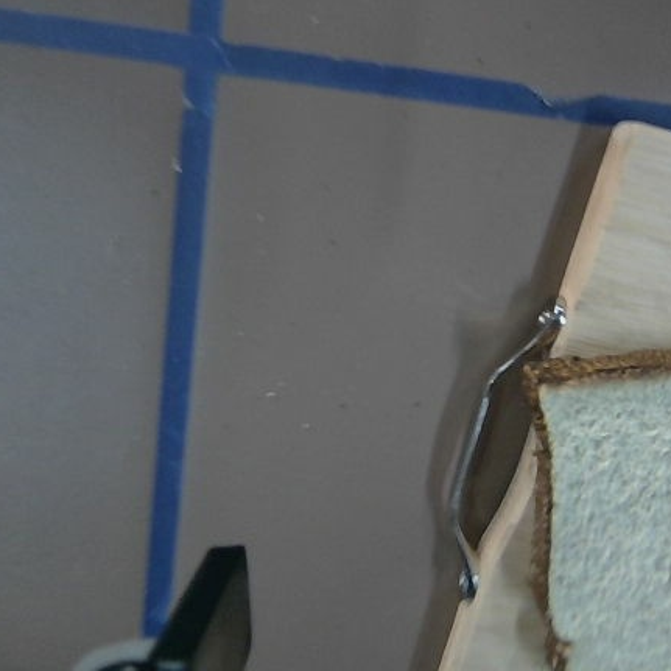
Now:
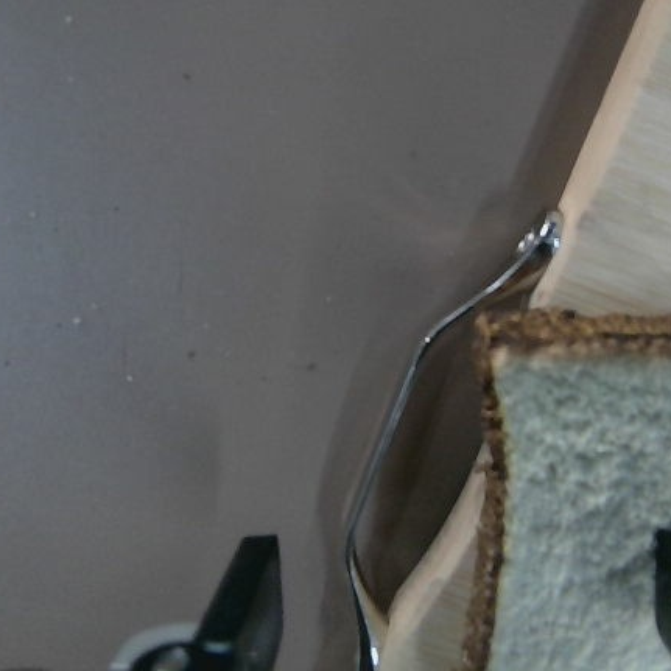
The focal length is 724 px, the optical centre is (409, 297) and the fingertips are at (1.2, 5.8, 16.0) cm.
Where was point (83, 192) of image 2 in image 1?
[271, 316]
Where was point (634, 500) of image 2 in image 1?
[625, 462]
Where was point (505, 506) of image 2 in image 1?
[551, 473]
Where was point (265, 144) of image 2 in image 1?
[381, 276]
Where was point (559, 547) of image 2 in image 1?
[584, 494]
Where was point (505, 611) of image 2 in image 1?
[556, 534]
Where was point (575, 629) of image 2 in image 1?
[598, 541]
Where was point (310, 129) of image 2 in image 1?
[407, 264]
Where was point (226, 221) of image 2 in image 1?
[360, 324]
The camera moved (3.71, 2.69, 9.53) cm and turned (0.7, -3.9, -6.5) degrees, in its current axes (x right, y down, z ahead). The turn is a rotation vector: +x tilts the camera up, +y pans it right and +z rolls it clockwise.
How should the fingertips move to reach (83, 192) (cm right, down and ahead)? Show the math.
Same point in image 1: (271, 316)
Lens distortion: small
Without the rotation = (271, 316) rotated by (-0.7, 3.9, 6.5) degrees = (320, 312)
Shift in x = 320 − 83 = 237 px
Pixels from centre = 320 − 409 = -89 px
Depth = (focal length × move right − pixels from centre × move ahead) / shift = (724 × 3.71 − (-89) × 9.53) / 237 = (2686.04 − (-848.17)) / 237 = 3534.21 / 237 = 14.9 cm
Right of the camera = (x − centre x) × depth / focal length = (83 − 409) × 14.9 / 724 = -6.7 cm
Down from the camera = (y − centre y) × depth / focal length = (192 − 297) × 14.9 / 724 = -2.2 cm
From the fingertips = (right, down, depth) − fingertips = (-6.7, -2.2, 14.9) − (1.2, 5.8, 16.0) = (-7.9, -8.0, -1.1) cm
If I closed now, would that point be between the fingertips? no
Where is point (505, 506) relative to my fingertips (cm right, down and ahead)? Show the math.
Same point in image 1: (551, 473)
Lens distortion: small
Without the rotation = (551, 473) rotated by (-0.7, 3.9, 6.5) degrees = (581, 503)
Shift in x = 581 − 505 = 76 px
Pixels from centre = 581 − 409 = 172 px
Depth = (focal length × move right − pixels from centre × move ahead) / shift = (724 × 3.71 − 172 × 9.53) / 76 = (2686.04 − 1639.16) / 76 = 1046.88 / 76 = 13.8 cm
Right of the camera = (x − centre x) × depth / focal length = (505 − 409) × 13.8 / 724 = 1.8 cm
Down from the camera = (y − centre y) × depth / focal length = (506 − 297) × 13.8 / 724 = 4.0 cm
From the fingertips = (right, down, depth) − fingertips = (1.8, 4.0, 13.8) − (1.2, 5.8, 16.0) = (0.6, -1.8, -2.2) cm
If I closed now, would that point be between the fingertips? no
